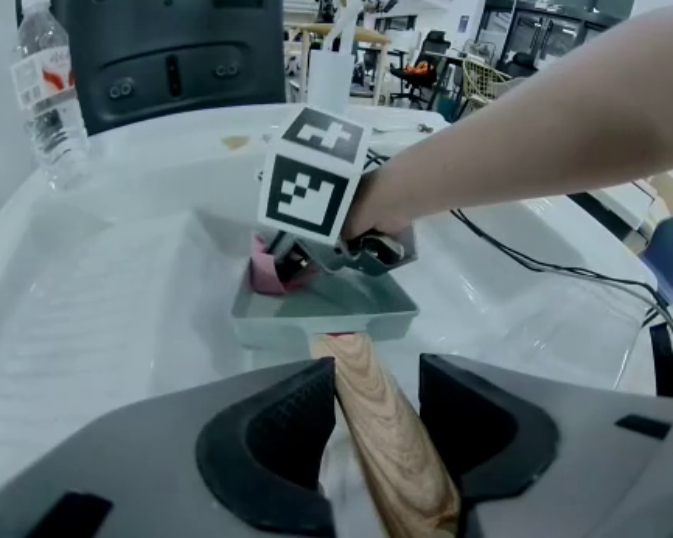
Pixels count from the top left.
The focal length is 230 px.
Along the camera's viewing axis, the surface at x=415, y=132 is 35.4 cm out.
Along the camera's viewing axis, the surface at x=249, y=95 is 48.7 cm out.
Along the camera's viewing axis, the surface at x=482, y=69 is 130.1 cm out.
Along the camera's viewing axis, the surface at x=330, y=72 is 23.0 cm out.
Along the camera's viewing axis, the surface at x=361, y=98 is 92.9 cm out.
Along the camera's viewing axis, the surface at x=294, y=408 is 8.3 cm out.
